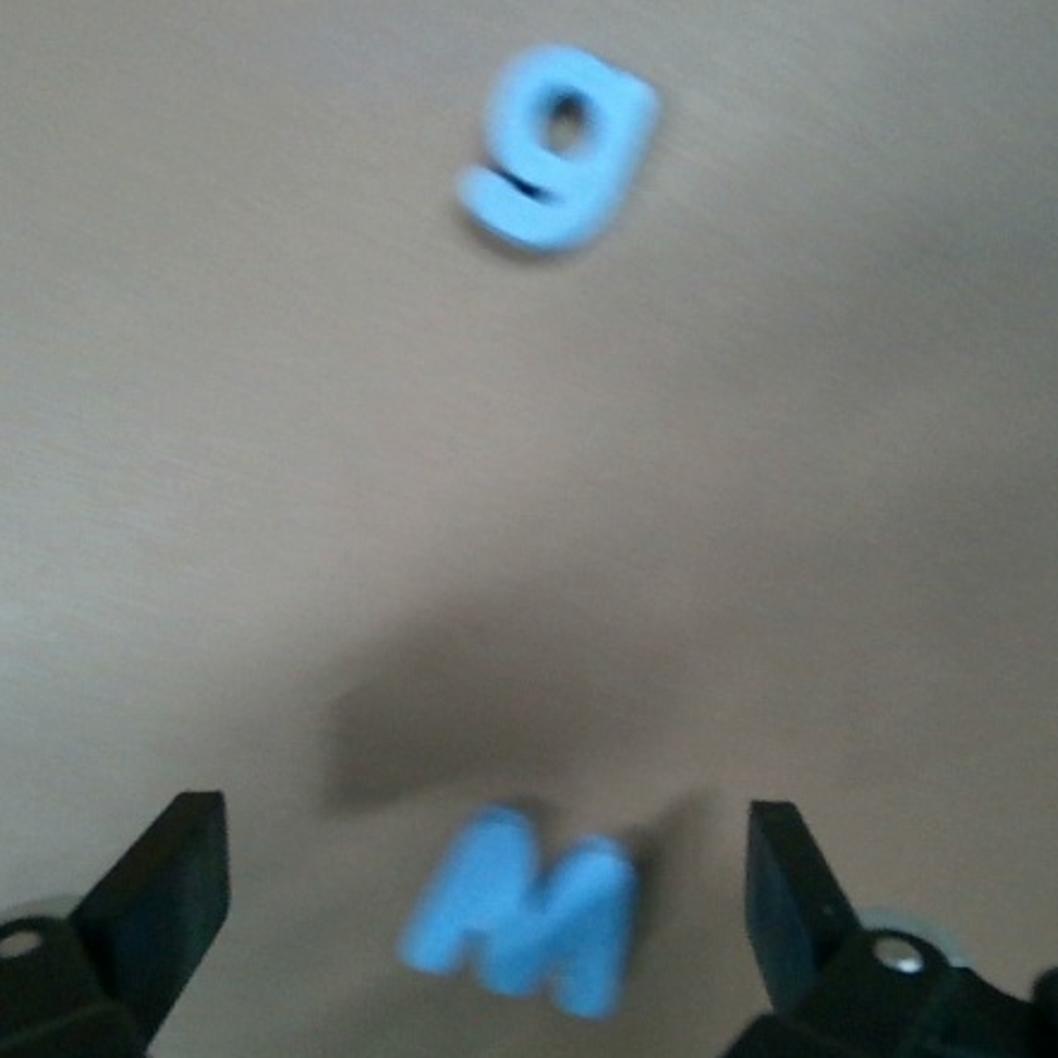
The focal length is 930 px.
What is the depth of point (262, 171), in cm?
15.8
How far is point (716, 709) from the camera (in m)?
0.170
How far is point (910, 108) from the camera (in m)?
0.162
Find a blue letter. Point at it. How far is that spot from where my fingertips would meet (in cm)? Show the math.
Where the fingertips would meet: pixel (487, 849), depth ≈ 16.4 cm
Blue letter: pixel (546, 199), depth ≈ 15.7 cm
Forward = object depth - fingertip depth = 15.7 - 16.4 = -0.7 cm
Right of the fingertips ≈ 1.0 cm
Down from the fingertips ≈ -11.3 cm
Total distance = √(forward² + right² + down²) = √((-0.7)² + 1.0² + (-11.3)²) = 11.4 cm
